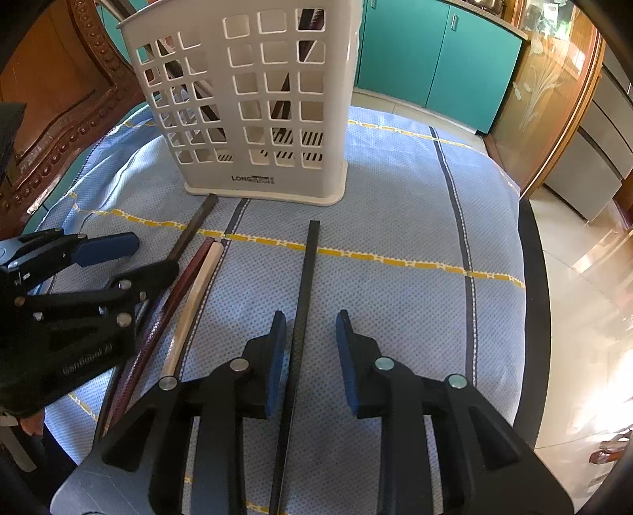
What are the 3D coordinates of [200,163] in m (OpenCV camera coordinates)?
(-0.082, -0.068, 0.153)

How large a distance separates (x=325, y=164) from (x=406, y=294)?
0.092m

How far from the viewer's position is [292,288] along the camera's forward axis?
0.137 metres

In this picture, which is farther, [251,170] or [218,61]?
[251,170]

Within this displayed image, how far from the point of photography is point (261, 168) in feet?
0.500

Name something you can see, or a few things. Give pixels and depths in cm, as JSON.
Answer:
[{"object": "white perforated utensil basket", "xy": [257, 102], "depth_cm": 11.2}, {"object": "blue cloth", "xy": [415, 221], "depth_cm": 16.0}]

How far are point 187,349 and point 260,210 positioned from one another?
104 mm

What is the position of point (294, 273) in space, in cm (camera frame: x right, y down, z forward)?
(-1.1, 0.9, 14.3)

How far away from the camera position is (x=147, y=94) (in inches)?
3.96

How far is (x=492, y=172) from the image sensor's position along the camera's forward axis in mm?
192

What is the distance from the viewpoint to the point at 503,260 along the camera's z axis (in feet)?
0.465

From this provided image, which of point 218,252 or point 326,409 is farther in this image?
point 218,252

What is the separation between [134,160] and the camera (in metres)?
0.201

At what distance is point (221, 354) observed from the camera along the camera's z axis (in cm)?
11.6

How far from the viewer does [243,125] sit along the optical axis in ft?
0.404

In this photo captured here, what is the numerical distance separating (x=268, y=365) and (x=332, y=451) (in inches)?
2.46

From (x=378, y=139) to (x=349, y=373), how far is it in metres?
0.210

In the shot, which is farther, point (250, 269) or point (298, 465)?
point (250, 269)
